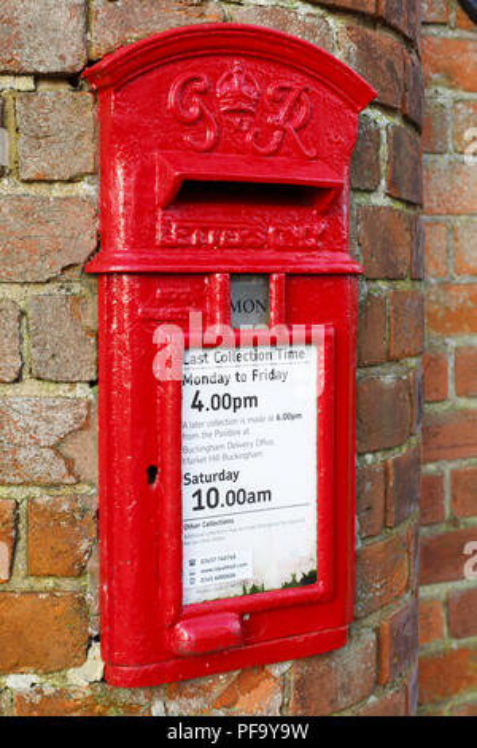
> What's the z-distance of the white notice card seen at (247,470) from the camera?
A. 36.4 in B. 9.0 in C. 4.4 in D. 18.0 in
A. 36.4 in
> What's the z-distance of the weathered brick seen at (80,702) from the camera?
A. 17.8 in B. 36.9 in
B. 36.9 in
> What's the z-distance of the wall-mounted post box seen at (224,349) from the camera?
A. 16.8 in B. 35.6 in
B. 35.6 in
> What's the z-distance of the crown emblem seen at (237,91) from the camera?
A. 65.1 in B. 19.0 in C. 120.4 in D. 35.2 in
D. 35.2 in
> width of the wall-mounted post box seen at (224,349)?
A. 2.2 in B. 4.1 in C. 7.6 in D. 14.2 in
C. 7.6 in
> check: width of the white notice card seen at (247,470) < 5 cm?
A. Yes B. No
B. No
